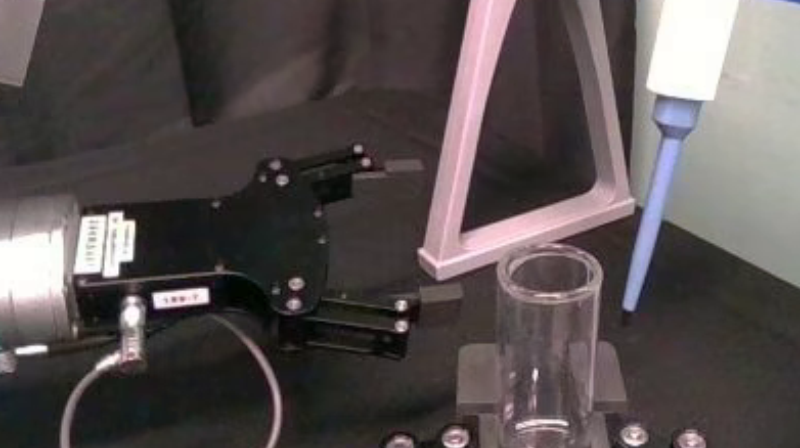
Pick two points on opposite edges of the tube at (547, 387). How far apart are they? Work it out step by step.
Actual size ≈ 1.6 cm
Edge pixels: (502, 387), (592, 387)
Size in pixels = 592 − 502 = 90 px
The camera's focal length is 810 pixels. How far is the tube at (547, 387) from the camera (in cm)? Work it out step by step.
Depth = focal length × actual size ÷ size in pixels = 810 × 1.6 ÷ 90 = 14.4 cm
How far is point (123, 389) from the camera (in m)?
0.42
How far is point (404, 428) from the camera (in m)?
0.39
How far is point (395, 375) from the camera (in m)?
0.43
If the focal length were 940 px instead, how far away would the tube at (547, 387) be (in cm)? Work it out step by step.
Depth = focal length × actual size ÷ size in pixels = 940 × 1.6 ÷ 90 = 16.7 cm
